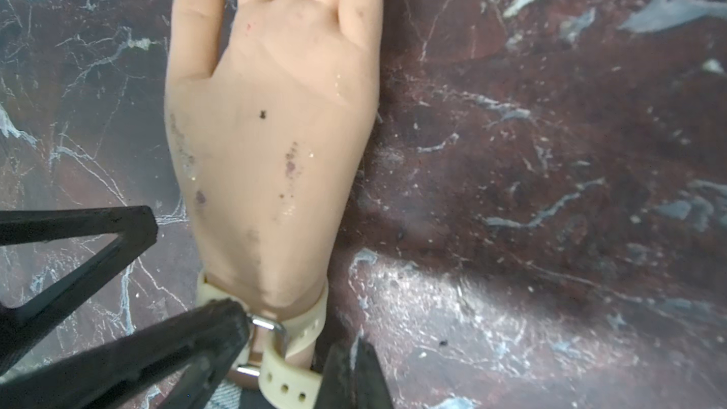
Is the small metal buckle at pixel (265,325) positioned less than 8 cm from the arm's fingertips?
Yep

